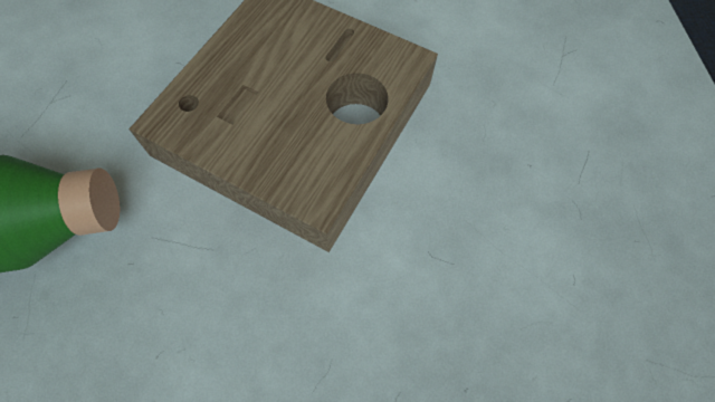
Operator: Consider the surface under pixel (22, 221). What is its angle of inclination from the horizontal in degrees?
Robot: 48 degrees
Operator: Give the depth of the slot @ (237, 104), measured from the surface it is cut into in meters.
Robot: 0.004 m
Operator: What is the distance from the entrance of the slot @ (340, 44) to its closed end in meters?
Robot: 0.006 m
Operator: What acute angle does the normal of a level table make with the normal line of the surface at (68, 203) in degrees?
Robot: 26 degrees
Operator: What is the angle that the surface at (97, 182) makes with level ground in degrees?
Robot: 90 degrees
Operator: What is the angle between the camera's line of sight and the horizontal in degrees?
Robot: 66 degrees
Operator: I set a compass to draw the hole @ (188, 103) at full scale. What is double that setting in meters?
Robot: 0.010 m
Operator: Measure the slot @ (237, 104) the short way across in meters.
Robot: 0.010 m
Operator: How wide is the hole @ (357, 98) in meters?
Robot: 0.033 m
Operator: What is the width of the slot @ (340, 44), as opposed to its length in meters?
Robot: 0.005 m
